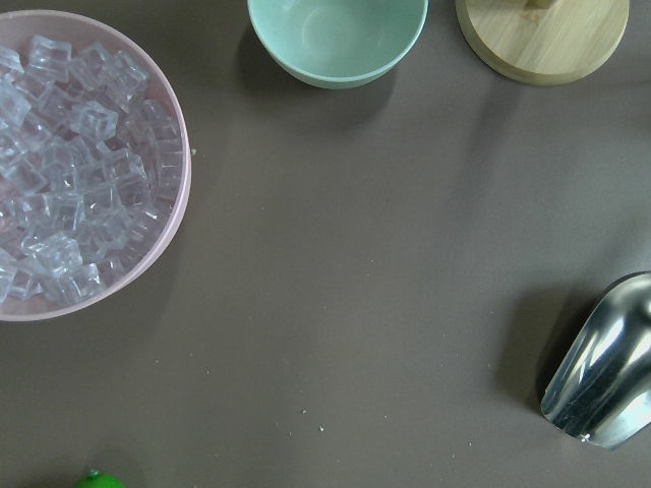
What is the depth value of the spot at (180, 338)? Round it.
15 in.
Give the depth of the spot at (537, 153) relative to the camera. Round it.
16 in.
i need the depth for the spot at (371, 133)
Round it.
16 in.
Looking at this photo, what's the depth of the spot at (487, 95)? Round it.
16 in.
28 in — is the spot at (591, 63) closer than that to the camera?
Yes.
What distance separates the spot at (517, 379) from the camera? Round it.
15 in.
